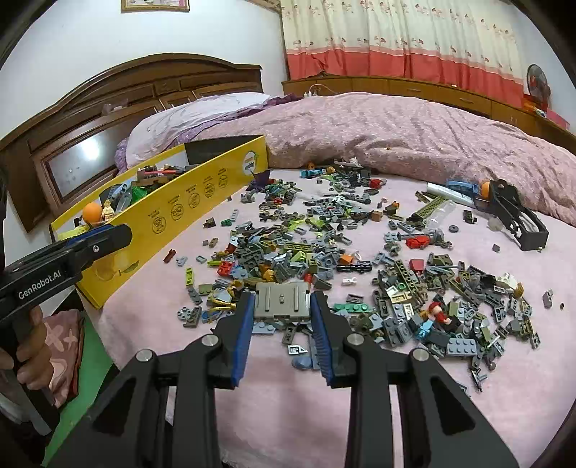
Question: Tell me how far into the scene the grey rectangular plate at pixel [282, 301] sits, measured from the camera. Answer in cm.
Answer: 12.0 cm

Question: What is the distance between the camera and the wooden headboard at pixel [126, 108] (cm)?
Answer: 75.7 cm

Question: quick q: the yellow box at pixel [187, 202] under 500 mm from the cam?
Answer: yes

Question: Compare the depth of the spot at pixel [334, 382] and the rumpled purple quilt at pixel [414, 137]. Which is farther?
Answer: the rumpled purple quilt at pixel [414, 137]

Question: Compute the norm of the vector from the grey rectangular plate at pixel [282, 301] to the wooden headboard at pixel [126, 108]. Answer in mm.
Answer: 1229 mm

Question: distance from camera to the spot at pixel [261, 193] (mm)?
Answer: 423 mm

